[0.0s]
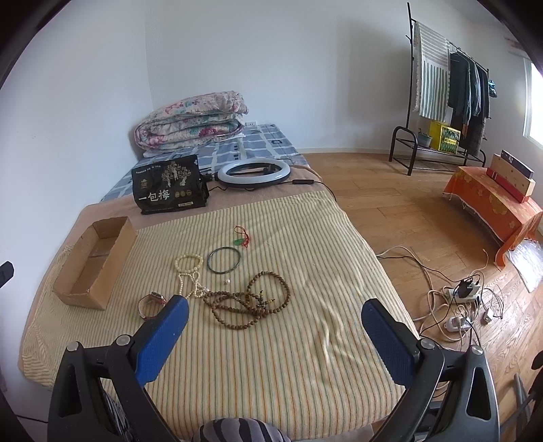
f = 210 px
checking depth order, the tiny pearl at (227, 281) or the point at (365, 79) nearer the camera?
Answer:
The tiny pearl at (227, 281) is nearer the lens.
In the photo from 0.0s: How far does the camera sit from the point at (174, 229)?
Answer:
Maybe 50.1 centimetres.
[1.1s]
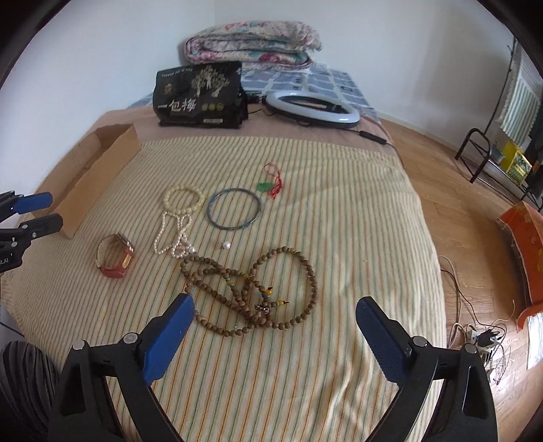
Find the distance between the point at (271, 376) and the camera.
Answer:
The depth is 16.1 centimetres.
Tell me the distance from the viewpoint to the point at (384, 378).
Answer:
I'd say 15.6 centimetres.
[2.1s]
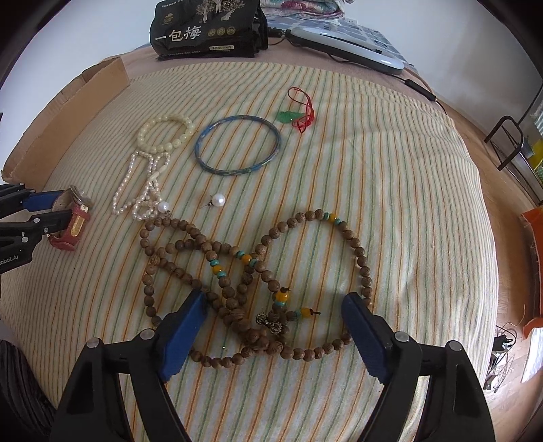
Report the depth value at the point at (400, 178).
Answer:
The depth is 15.2 centimetres.
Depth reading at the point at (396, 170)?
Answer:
It's 15.4 centimetres away.
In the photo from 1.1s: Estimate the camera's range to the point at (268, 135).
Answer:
38.8 centimetres.
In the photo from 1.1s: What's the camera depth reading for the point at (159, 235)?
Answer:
Somewhere near 23.9 centimetres.
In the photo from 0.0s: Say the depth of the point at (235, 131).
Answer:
Estimated at 119.0 centimetres.
